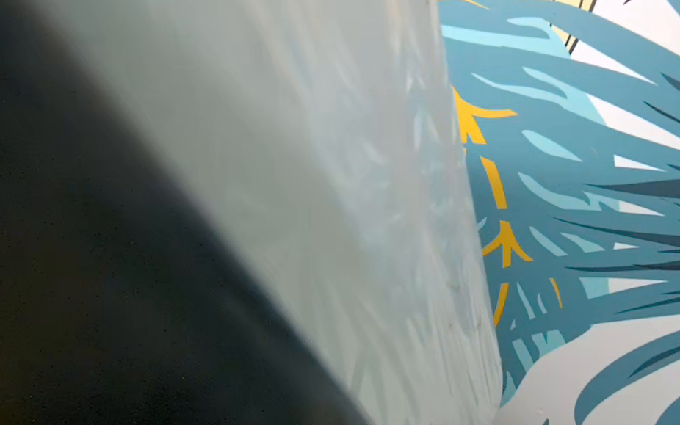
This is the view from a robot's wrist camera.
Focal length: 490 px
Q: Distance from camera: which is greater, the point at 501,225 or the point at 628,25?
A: the point at 501,225
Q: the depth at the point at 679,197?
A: ~0.321 meters
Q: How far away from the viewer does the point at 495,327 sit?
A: ~0.402 meters
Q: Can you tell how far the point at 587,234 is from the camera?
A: ~0.354 meters
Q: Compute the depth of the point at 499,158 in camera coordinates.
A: ~0.371 meters
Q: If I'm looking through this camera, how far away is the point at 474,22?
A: ~0.359 meters
